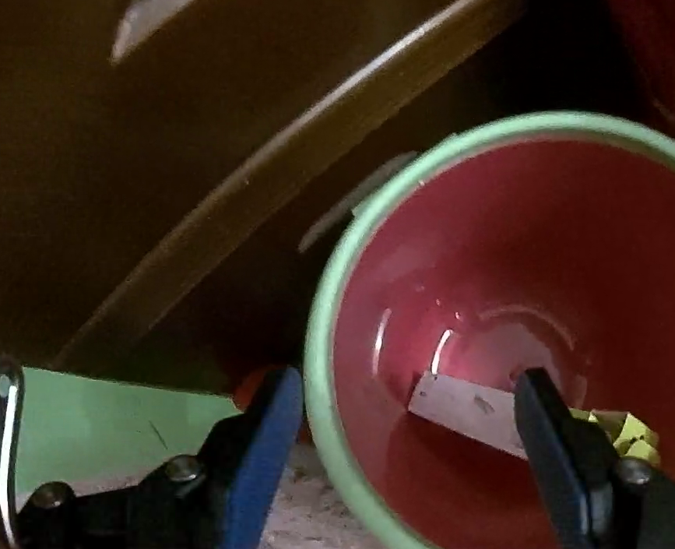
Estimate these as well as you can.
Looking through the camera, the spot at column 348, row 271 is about 22.5 cm away.
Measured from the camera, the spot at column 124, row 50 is 13.2 cm away.
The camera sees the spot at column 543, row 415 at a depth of 9.1 cm.
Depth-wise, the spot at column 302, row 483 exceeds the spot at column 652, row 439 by 21.0 cm.
